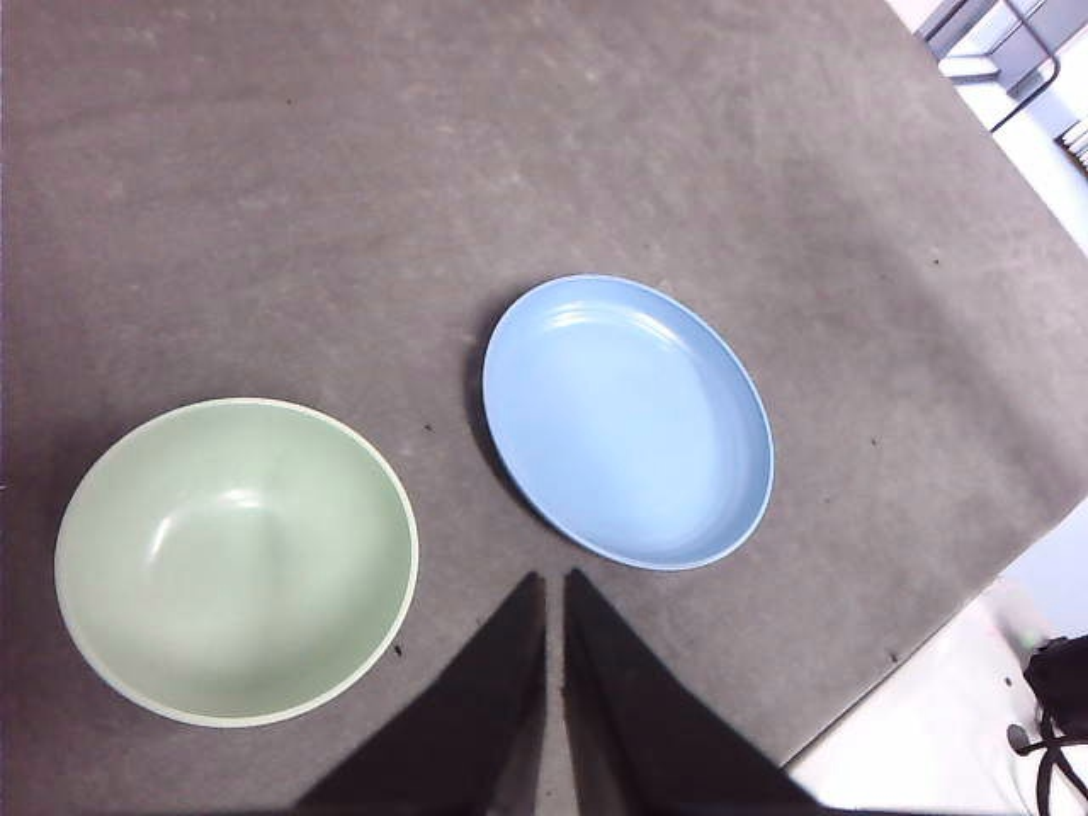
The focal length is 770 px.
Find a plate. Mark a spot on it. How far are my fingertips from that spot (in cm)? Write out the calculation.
Where the fingertips would meet: pixel (563, 594), depth ≈ 12.3 cm
Plate: pixel (628, 419), depth ≈ 49.2 cm
Ahead = object depth - fingertip depth = 49.2 - 12.3 = 36.9 cm
Right of the fingertips ≈ 4.5 cm
Down from the fingertips ≈ -2.3 cm
Straight-line distance = √(ahead² + right² + down²) = √(36.9² + 4.5² + (-2.3)²) = 37.2 cm
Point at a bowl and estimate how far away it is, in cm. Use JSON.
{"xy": [235, 556], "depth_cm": 36.2}
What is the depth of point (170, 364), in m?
0.393
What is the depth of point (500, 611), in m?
0.106
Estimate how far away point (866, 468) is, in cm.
57.0
